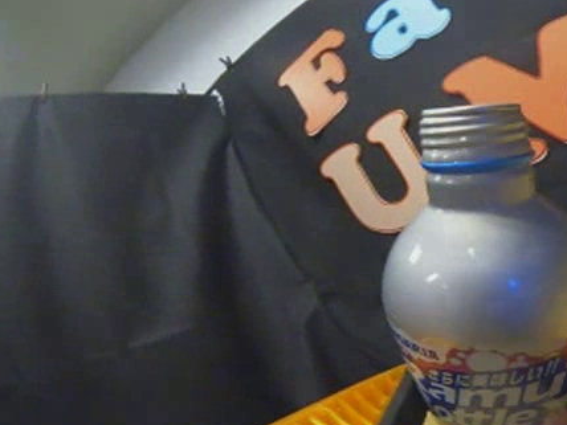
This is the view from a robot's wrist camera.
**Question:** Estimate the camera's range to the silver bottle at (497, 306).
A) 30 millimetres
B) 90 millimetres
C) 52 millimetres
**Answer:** B)

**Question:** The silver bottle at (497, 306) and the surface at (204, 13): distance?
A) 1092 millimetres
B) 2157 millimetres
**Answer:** B)

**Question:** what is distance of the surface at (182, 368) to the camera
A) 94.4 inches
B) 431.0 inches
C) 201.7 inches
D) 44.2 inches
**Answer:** D)

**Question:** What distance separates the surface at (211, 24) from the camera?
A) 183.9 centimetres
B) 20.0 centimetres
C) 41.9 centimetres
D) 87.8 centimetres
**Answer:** A)

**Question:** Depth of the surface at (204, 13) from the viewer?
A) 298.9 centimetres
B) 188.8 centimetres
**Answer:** B)

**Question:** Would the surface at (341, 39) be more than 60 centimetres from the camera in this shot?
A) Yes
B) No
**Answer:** A)

